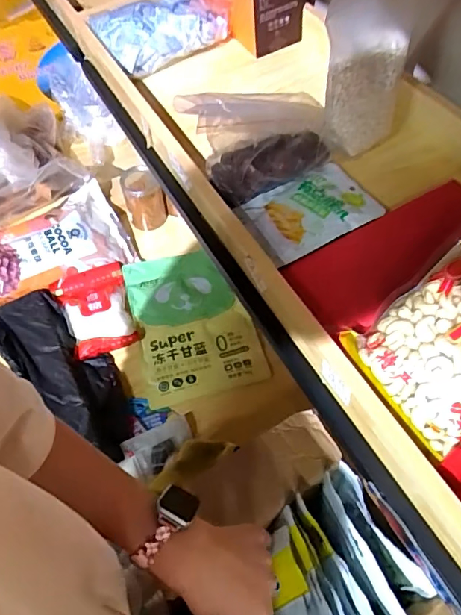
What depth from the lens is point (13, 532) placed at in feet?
0.944

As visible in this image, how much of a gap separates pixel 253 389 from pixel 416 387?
47.3 centimetres

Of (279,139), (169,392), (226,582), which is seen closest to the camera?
(226,582)

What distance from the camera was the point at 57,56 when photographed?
1154 millimetres

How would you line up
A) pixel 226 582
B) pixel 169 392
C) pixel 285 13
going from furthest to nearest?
pixel 169 392 > pixel 285 13 > pixel 226 582

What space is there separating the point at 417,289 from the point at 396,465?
15.3 cm

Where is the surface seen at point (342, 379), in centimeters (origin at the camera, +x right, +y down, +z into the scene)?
(9.7, 6.3, 41.3)

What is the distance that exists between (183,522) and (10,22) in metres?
1.265

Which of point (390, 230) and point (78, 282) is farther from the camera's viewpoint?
point (78, 282)

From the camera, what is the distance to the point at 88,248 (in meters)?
0.994

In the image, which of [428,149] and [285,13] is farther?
[285,13]

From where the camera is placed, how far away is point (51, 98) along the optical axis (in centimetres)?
124.5

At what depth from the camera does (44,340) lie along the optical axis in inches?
33.99

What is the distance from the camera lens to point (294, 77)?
29.75 inches

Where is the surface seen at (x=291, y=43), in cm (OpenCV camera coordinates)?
(10.0, -43.2, 78.1)

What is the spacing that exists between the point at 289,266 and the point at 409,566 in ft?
1.157

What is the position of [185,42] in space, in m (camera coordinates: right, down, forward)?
(-0.071, -0.418, 0.749)

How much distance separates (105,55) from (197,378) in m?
0.563

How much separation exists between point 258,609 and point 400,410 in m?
0.205

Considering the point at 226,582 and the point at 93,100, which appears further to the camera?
the point at 93,100

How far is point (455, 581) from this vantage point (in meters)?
0.369

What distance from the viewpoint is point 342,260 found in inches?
20.41

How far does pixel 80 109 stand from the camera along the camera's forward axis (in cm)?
119.6
